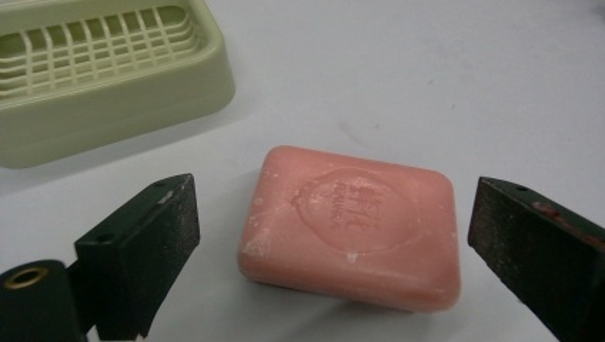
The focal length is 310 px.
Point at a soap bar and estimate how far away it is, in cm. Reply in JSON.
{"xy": [350, 237], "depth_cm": 10.8}
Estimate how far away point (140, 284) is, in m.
0.065
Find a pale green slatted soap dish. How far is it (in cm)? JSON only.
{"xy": [129, 50], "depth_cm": 17.1}
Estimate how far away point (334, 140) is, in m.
0.166
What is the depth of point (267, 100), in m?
0.179
